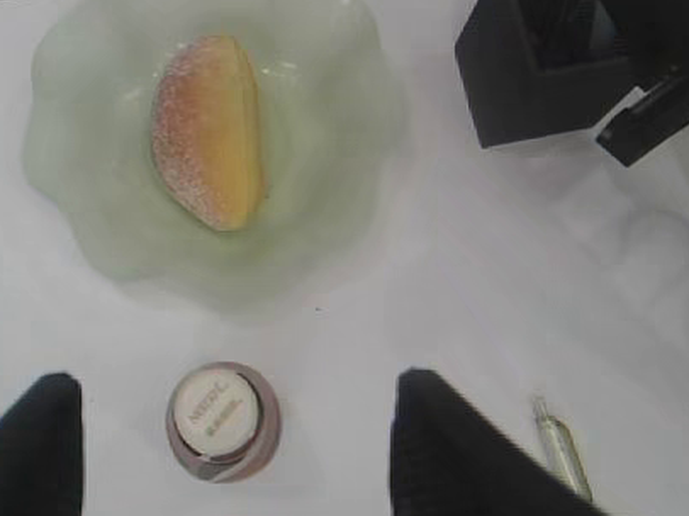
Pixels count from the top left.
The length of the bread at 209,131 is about four inches.
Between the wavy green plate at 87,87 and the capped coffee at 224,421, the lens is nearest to the capped coffee.
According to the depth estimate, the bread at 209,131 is eighteen inches from the camera.
